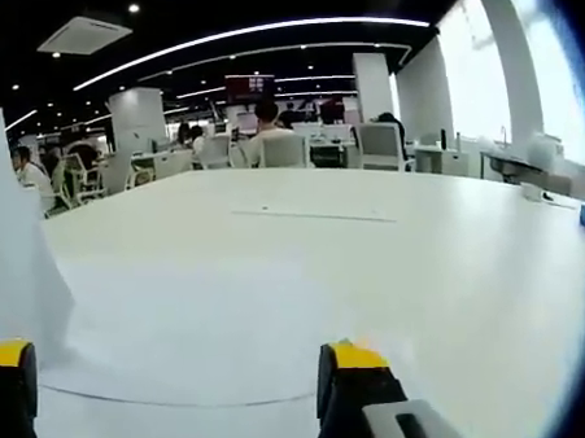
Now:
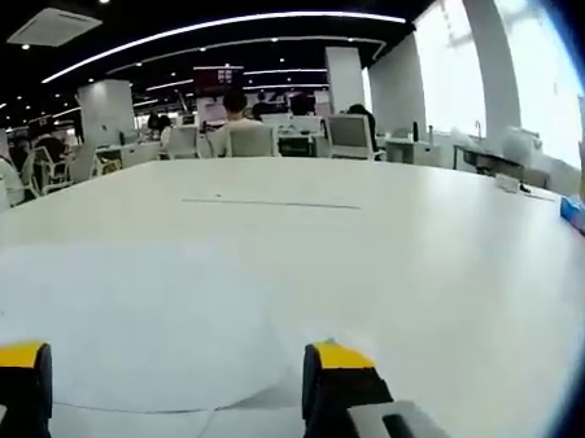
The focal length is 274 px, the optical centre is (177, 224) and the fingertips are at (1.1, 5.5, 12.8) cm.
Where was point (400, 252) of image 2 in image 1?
[432, 262]
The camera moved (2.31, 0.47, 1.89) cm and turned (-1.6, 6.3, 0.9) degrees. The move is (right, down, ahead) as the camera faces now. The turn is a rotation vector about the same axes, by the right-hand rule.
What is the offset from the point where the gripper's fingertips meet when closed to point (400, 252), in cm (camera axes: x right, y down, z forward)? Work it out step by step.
In image 1: (432, 262)
Lens distortion: too large to triangulate
Depth ~ 21.0 cm
Right of the camera ~ 22.8 cm
Down from the camera ~ 2.8 cm
Offset = (right, down, depth) - fingertips = (22.8, 2.8, 21.0) - (1.1, 5.5, 12.8) = (21.7, -2.7, 8.2) cm
Between the fingers? no
